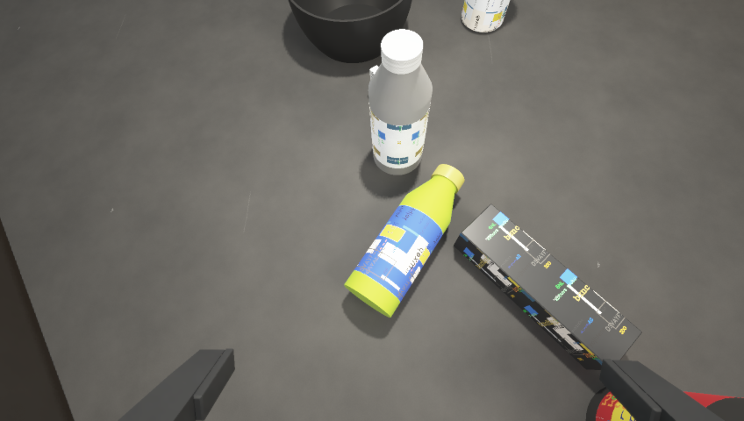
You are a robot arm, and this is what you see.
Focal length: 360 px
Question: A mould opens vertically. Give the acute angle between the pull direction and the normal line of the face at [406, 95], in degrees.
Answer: 65

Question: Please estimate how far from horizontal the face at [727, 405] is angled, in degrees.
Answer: 90

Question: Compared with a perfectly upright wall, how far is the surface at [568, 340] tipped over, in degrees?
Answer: 0

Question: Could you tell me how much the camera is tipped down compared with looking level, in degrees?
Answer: 67

